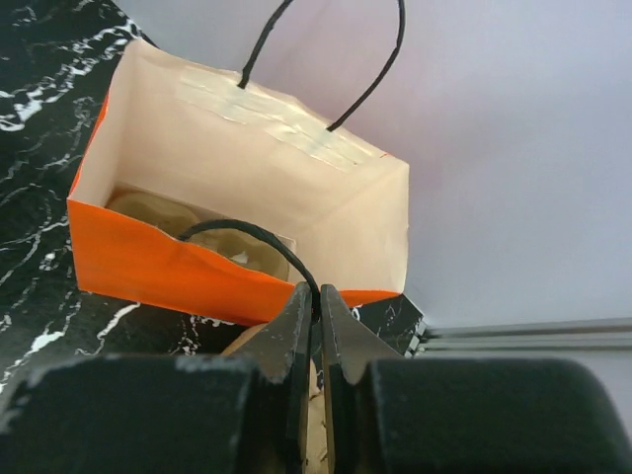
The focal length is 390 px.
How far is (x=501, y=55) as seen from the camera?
0.302 meters

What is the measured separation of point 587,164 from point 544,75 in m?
0.088

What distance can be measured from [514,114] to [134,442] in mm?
371

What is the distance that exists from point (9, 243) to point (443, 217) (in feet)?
1.533

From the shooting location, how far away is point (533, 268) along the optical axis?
0.440m

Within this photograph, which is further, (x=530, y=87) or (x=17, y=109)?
(x=17, y=109)

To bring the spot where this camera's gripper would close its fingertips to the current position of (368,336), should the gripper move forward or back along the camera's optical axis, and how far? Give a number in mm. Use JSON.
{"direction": "back", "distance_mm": 58}

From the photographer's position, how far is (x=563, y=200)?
1.186 feet

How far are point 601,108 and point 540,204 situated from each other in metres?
0.109

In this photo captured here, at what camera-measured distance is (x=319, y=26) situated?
0.368 metres

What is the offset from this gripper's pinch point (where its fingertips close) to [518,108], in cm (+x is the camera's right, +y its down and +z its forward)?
(17.0, -13.2, 17.5)

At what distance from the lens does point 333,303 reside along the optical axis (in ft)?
0.375

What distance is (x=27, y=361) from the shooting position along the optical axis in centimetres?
37.0

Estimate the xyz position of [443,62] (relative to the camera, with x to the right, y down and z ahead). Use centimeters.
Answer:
(10.7, -15.3, 33.0)

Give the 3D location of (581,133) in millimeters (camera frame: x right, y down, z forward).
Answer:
(213, -87, 312)

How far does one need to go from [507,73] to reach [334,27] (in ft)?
0.528

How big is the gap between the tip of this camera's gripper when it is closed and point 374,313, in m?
0.459

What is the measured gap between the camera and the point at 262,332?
0.312 ft

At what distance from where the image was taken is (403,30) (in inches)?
12.85

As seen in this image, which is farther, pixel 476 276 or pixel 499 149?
pixel 476 276

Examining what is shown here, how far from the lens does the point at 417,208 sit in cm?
47.4

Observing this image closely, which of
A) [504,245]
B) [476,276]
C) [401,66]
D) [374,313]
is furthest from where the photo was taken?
[374,313]

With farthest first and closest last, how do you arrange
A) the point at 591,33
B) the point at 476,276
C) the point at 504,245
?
1. the point at 476,276
2. the point at 504,245
3. the point at 591,33

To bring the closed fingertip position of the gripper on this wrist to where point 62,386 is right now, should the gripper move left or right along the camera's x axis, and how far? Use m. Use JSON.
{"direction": "left", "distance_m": 0.020}

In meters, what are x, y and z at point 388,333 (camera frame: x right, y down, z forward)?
(0.106, 0.142, 0.596)

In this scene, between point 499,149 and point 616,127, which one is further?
point 499,149
